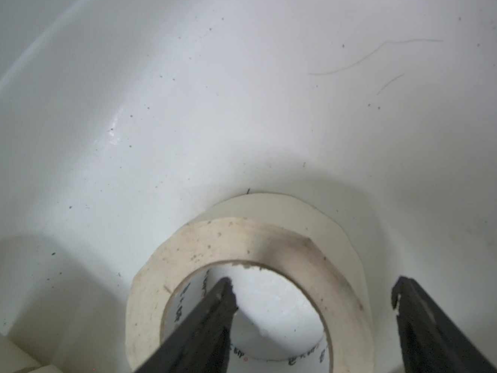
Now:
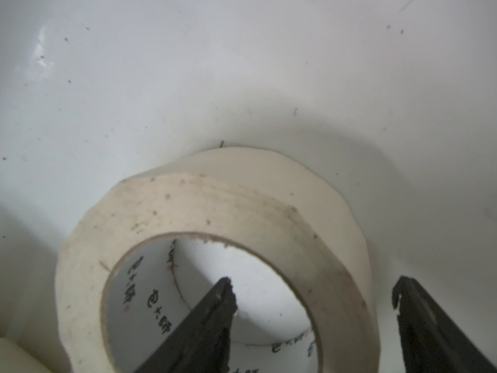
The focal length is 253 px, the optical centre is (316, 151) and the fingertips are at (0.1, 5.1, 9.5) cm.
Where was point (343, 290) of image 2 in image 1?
[346, 297]
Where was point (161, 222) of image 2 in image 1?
[213, 253]
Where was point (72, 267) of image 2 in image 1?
[142, 292]
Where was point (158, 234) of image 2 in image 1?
[210, 263]
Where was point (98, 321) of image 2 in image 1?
[158, 335]
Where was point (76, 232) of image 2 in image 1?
[148, 264]
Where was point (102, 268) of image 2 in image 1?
[166, 291]
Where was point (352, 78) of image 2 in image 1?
[345, 140]
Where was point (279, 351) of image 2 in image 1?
[294, 364]
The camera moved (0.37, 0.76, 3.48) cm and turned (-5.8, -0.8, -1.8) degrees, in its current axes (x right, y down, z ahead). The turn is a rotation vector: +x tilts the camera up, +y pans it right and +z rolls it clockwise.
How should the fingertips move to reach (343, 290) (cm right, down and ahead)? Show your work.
Same point in image 1: (346, 297)
Lens distortion: small, but non-square pixels can throw off triangulation
Depth ≈ 7.0 cm
Right of the camera ≈ 0.7 cm
Down from the camera ≈ 3.6 cm
Offset = (right, down, depth) − fingertips = (0.7, 3.6, 7.0) − (0.1, 5.1, 9.5) = (0.6, -1.5, -2.5) cm
Between the fingers? no
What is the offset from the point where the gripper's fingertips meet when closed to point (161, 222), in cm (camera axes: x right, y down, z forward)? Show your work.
Same point in image 1: (213, 253)
Lens distortion: small
Corrected for the turn = (213, 253) rotated by (5.8, 0.8, 1.8) degrees = (218, 221)
Disparity in x = 218 − 161 = 57 px
Pixels from centre = 218 − 316 = -98 px
Depth = (focal length × move right − pixels from centre × move ahead) ÷ disparity = (253 × 0.37 − (-98) × 3.48) ÷ 57 = (93.61 − (-341.04)) ÷ 57 = 434.65 ÷ 57 = 7.6 cm
Right of the camera = (x − centre x) × depth ÷ focal length = (161 − 316) × 7.6 ÷ 253 = -4.7 cm
Down from the camera = (y − centre y) × depth ÷ focal length = (222 − 151) × 7.6 ÷ 253 = 2.1 cm
Offset = (right, down, depth) − fingertips = (-4.7, 2.1, 7.6) − (0.1, 5.1, 9.5) = (-4.8, -3.0, -1.9) cm
Between the fingers? no
